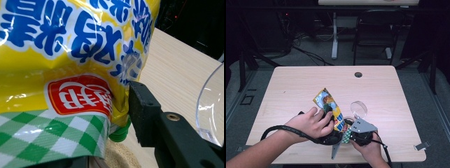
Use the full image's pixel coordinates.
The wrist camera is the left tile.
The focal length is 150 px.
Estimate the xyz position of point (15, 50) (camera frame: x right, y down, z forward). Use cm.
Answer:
(-3.9, -1.3, 5.9)

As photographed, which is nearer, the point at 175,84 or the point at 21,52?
the point at 21,52

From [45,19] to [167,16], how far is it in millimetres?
2008

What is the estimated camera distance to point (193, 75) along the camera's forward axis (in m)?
0.39

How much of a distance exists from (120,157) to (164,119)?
0.488 ft

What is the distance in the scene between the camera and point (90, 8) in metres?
0.07

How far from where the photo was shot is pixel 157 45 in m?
0.47

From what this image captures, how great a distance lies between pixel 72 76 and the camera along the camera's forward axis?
0.249 ft

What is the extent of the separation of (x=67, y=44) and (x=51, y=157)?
0.05 meters

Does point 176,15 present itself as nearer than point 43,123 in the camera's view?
No

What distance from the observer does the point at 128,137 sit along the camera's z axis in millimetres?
222

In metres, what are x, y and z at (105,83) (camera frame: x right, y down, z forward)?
(-0.004, -0.001, 0.087)

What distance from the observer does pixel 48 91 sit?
0.231 feet

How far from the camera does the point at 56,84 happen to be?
0.07m

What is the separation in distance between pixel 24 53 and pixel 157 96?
0.899ft

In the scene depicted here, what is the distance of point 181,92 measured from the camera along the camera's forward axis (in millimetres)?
327

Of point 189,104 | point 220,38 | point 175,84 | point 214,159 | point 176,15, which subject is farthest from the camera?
point 176,15
